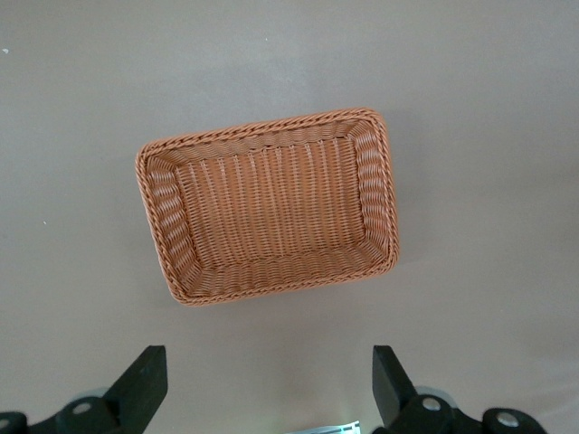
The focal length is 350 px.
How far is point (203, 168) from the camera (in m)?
0.53
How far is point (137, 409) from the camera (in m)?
0.12
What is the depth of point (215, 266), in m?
0.56
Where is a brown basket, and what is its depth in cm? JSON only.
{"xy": [262, 208], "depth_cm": 54.5}
